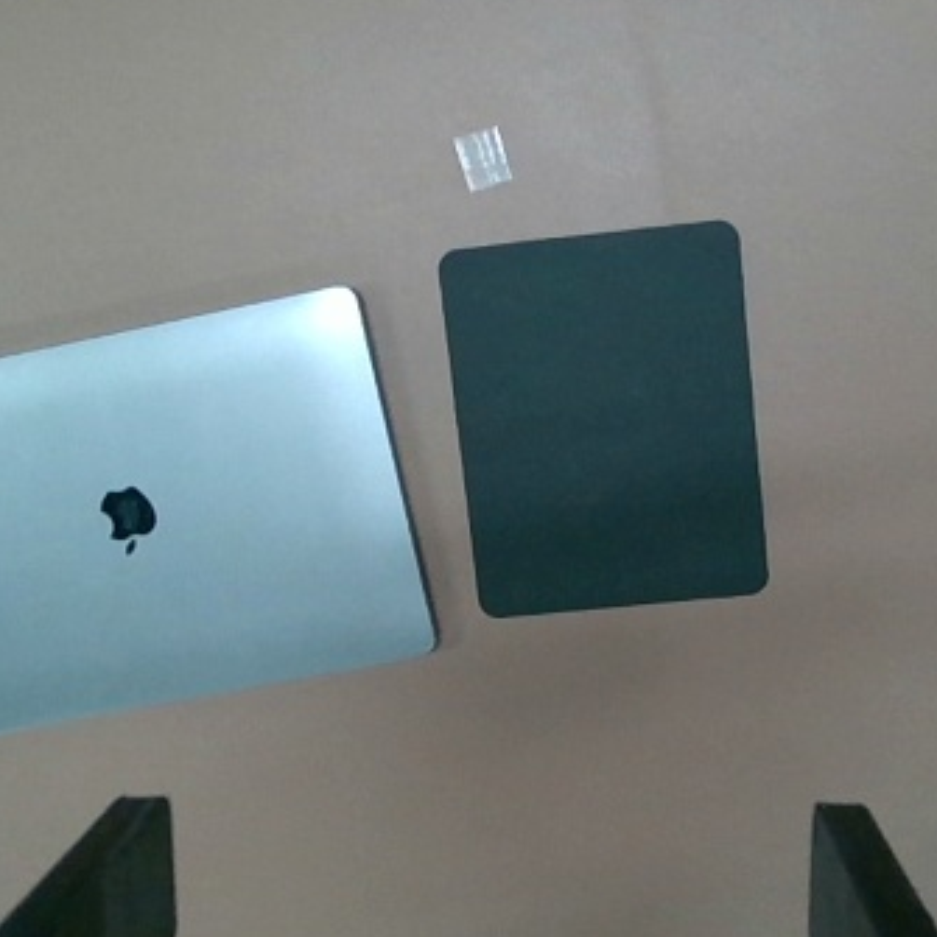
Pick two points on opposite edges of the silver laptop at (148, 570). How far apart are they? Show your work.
Physical span: about 21.2 cm
Edge pixels: (99, 340), (176, 701)
Span in the image = sqrt((176 - 99)^2 + (701 - 340)^2) = 369 px
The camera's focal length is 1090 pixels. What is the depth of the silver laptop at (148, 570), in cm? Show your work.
Distance = focal length * physical span / span in the image = 1090 * 21.2 / 369 = 62.6 cm
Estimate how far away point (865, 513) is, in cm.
60.3
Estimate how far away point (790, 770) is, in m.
0.62
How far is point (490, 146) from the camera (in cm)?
58.4
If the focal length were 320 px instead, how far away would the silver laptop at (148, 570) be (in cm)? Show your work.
Distance = focal length * physical span / span in the image = 320 * 21.2 / 369 = 18.4 cm
